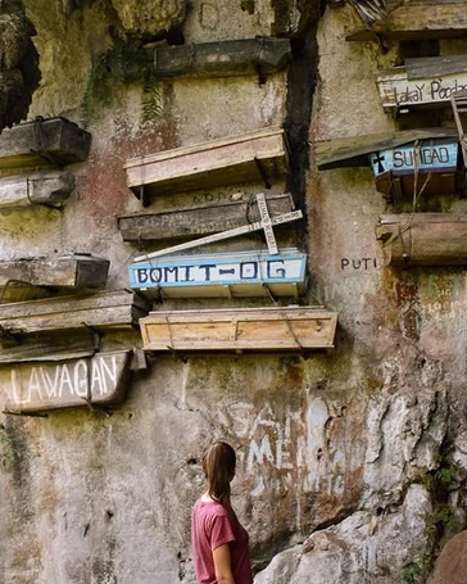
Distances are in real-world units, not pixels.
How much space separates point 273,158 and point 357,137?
78cm

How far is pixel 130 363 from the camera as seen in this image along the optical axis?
10118 millimetres

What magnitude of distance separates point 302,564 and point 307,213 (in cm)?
323

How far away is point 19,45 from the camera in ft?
31.2

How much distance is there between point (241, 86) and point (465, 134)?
2.26 m

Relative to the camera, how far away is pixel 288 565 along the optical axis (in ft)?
30.1

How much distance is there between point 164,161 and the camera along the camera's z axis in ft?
33.5

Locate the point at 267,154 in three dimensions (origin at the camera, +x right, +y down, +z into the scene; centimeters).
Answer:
(31, -125, 974)

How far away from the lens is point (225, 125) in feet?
34.1

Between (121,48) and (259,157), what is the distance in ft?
6.72

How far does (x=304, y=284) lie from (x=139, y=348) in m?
1.76

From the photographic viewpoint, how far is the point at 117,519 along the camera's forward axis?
10.2 m

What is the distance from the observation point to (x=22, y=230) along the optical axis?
1109 centimetres

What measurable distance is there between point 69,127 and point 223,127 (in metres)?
1.57

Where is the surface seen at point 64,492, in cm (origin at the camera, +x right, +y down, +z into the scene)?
(-168, 200, 1049)

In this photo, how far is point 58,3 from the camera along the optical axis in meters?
10.6

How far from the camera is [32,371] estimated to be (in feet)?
34.4

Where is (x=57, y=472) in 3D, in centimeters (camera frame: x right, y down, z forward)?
(-177, 182, 1056)
